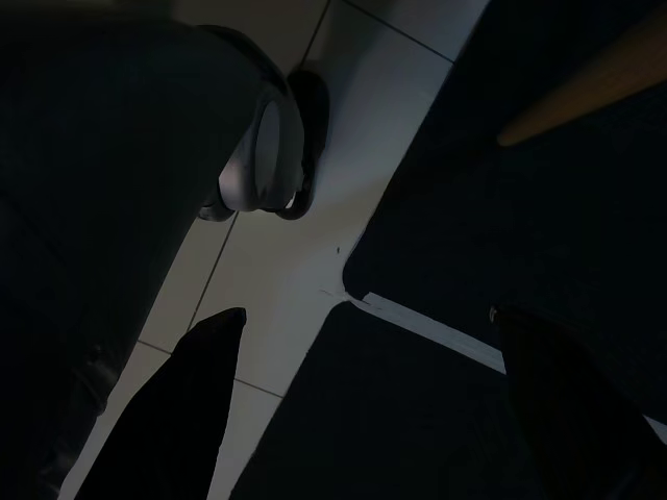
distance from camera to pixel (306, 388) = 27.9 inches
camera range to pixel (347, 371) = 27.5 inches
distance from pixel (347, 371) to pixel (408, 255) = 8.8 inches
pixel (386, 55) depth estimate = 21.7 inches
